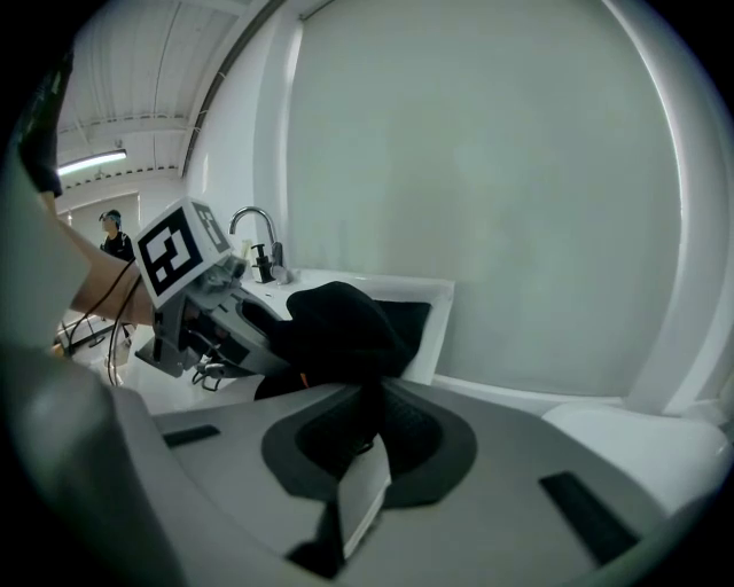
Who's closer to the camera, the spot at <302, 184> or the spot at <518, 287>? Answer in JSON.

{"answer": "spot at <518, 287>"}

How much farther away does the spot at <276, 202> sit than the spot at <507, 391> in centimetres? Answer in JSON.

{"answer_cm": 25.7}

Of the spot at <350, 131> and the spot at <479, 232>, which sits deeper in the scene? Answer in JSON.

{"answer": "spot at <350, 131>"}

How much distance separates the camera from the spot at <470, 195> in centimetres? Answer in JSON.

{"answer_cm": 37.4}

